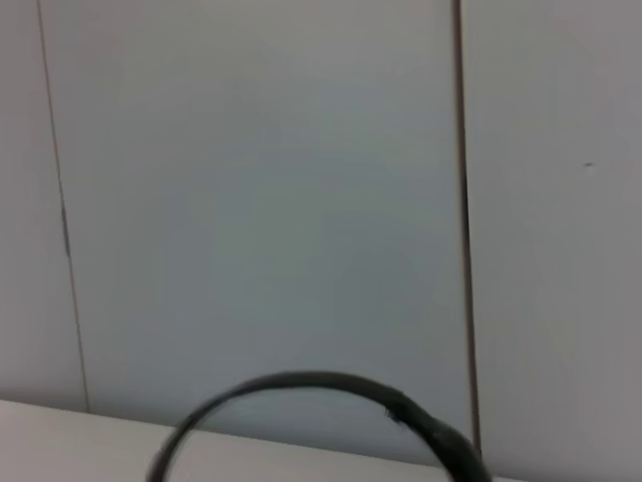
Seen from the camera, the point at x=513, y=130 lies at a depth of 15.6 inches.
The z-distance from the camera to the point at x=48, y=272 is 23.9 inches.
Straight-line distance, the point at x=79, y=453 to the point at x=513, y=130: 16.6 inches.
